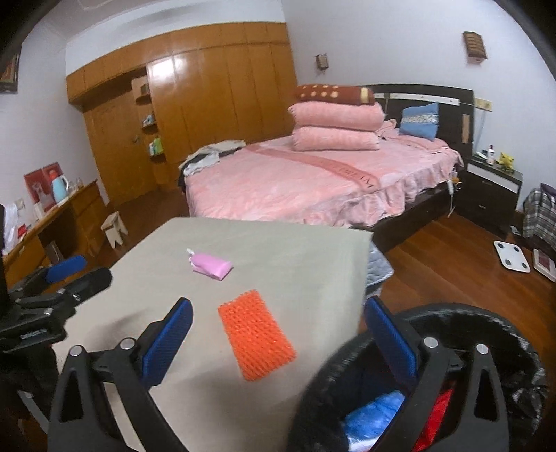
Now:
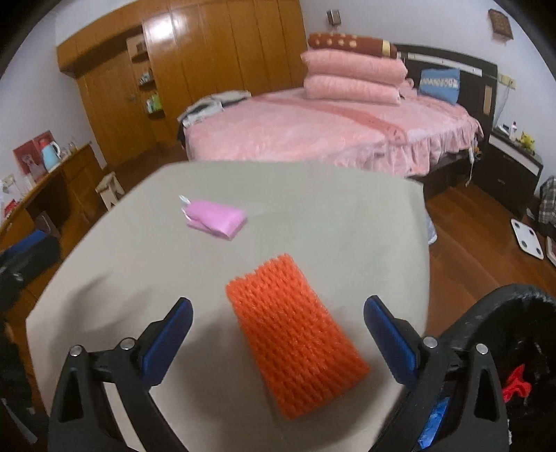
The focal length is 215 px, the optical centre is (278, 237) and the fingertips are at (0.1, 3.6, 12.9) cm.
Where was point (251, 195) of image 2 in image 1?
[237, 249]
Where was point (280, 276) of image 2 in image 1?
[250, 303]
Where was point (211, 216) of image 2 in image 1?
[208, 264]
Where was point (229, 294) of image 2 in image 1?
[219, 313]
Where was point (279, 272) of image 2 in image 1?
[250, 300]
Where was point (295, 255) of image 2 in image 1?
[262, 291]
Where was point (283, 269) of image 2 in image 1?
[252, 298]
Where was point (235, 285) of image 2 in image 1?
[223, 307]
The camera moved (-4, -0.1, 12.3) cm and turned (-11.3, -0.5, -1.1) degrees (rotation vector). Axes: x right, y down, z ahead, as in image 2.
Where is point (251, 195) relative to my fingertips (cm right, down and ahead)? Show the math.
Match in image 1: (237, 249)
Lens distortion: small
Corrected for the turn = (237, 249) rotated by (11.3, 0.5, 1.1) degrees = (239, 206)
Parallax in x = 239 − 251 = -12 px
Pixels from centre = 239 − 278 = -39 px
Depth = (focal length × move right − pixels from centre × move ahead) ÷ parallax = (215 × (-4) − (-39) × 12.3) ÷ (-12) = (-860 − (-479.7)) ÷ (-12) = -380.3 ÷ (-12) = 31.7 cm
Right of the camera ≈ -4.0 cm
Down from the camera ≈ -6.4 cm
From the fingertips = (right, down, depth) − fingertips = (-4.0, -6.4, 31.7) − (0.1, 3.6, 12.9) = (-4.1, -10.0, 18.8) cm
Between the fingers? no
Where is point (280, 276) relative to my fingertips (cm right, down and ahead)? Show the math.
Match in image 1: (250, 303)
Lens distortion: small
Corrected for the turn = (250, 303) rotated by (11.3, 0.5, 1.1) degrees = (252, 258)
Parallax in x = 252 − 280 = -28 px
Pixels from centre = 252 − 278 = -26 px
Depth = (focal length × move right − pixels from centre × move ahead) ÷ parallax = (215 × (-4) − (-26) × 12.3) ÷ (-28) = (-860 − (-319.8)) ÷ (-28) = -540.2 ÷ (-28) = 19.3 cm
Right of the camera = (x − centre x) × depth ÷ focal length = (280 − 278) × 19.3 ÷ 215 = 0.2 cm
Down from the camera = (y − centre y) × depth ÷ focal length = (276 − 237) × 19.3 ÷ 215 = 3.5 cm
From the fingertips = (right, down, depth) − fingertips = (0.2, 3.5, 19.3) − (0.1, 3.6, 12.9) = (0.1, -0.1, 6.4) cm
Between the fingers? no
